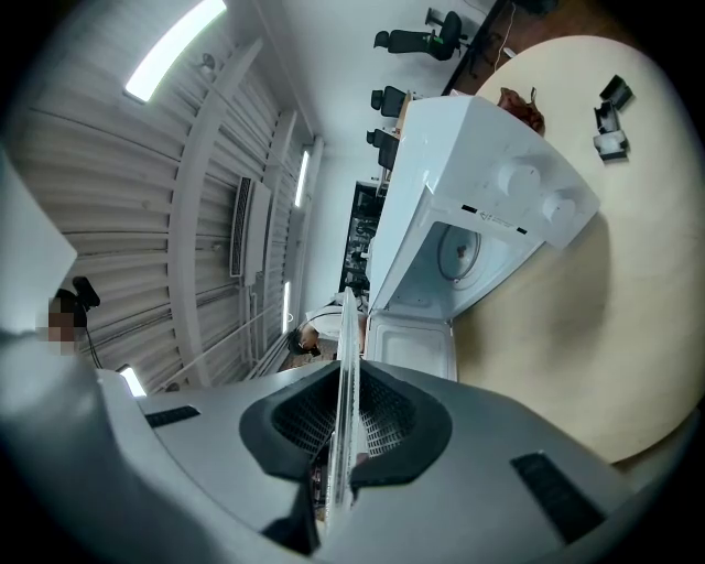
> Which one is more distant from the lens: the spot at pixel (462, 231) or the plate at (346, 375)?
the spot at pixel (462, 231)
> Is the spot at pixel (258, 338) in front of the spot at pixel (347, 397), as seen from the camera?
no
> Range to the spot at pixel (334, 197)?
3.92 metres
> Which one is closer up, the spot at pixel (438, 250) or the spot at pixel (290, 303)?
the spot at pixel (438, 250)
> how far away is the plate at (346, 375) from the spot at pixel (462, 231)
0.46 metres
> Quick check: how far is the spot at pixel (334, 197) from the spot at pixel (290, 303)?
2.95 metres
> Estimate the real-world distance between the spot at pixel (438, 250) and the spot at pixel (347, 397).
0.53 metres
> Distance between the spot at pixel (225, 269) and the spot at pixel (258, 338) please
1.66 metres
